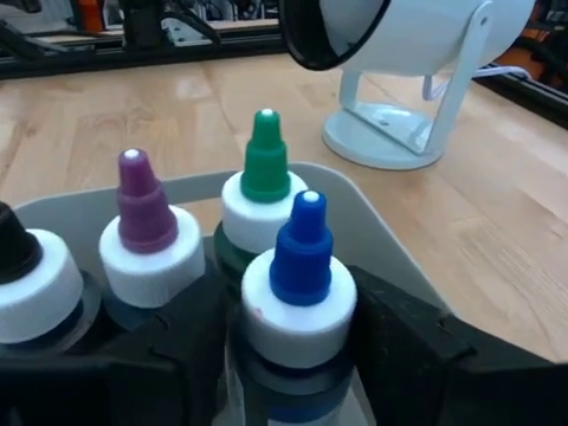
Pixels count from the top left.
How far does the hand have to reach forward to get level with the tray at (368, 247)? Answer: Around 2.7 centimeters to go.
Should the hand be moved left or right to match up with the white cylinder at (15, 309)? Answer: Confirmed: left.
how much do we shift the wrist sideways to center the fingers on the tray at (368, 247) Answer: 3.2 centimeters right to line up with the tray at (368, 247).
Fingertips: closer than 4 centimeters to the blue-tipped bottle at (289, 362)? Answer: yes
